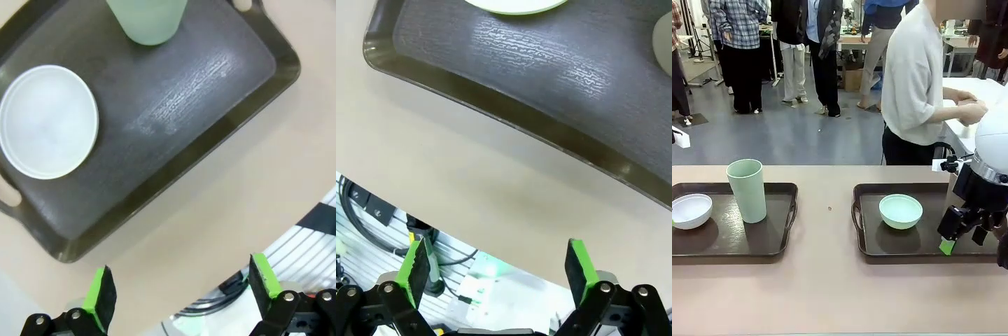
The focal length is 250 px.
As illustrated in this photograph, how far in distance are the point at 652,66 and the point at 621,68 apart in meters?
0.030

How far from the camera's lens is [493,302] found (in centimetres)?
41.7

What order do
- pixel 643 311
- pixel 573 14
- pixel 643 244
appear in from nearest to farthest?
pixel 643 311
pixel 573 14
pixel 643 244

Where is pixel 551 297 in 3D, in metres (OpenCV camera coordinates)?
(0.099, 0.266, 0.470)

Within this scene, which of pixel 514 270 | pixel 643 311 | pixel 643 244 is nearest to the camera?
pixel 643 311

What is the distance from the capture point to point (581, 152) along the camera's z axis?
0.210 meters

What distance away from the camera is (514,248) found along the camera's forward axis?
0.284m

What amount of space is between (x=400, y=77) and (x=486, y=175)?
0.417ft

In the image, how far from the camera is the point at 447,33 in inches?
8.18

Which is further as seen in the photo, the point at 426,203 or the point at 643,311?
the point at 426,203

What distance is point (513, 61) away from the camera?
0.686 feet

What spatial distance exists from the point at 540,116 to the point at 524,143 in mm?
32

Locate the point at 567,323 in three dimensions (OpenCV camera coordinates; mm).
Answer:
(22, 51, 71)

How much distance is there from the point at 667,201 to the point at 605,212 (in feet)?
0.222

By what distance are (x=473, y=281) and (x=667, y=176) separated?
42.0 centimetres

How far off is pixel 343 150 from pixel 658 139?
13.96 inches

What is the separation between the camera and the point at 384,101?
244 mm

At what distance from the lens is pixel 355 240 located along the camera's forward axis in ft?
1.755

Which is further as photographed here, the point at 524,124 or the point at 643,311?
the point at 524,124

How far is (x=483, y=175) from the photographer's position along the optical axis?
0.843 ft

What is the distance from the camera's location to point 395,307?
0.076 meters

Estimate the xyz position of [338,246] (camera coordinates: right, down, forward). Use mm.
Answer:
(-411, 195, 518)

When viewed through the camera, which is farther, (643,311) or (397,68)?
(397,68)
